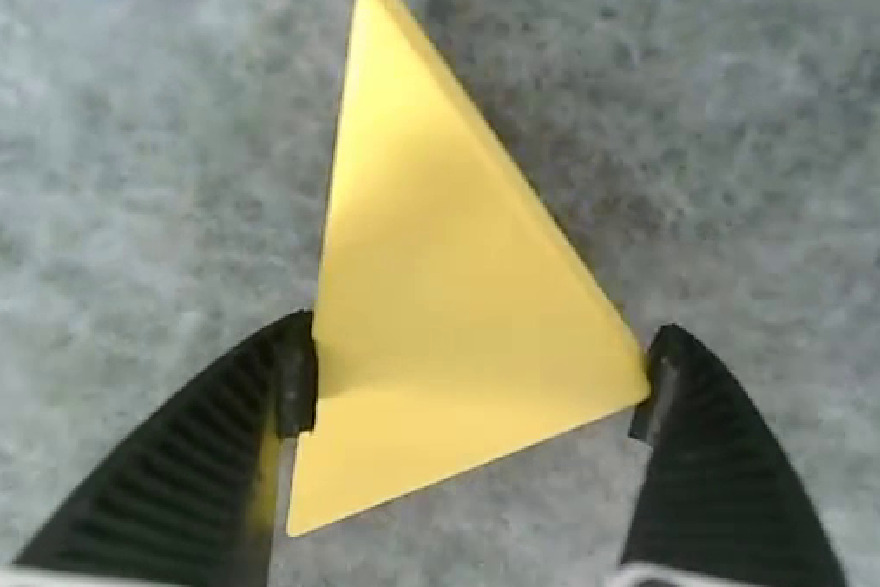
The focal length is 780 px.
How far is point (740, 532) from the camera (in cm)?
8.4
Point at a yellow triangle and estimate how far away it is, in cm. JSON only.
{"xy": [472, 342], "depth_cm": 11.7}
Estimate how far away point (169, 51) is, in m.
0.113
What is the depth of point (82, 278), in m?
0.134
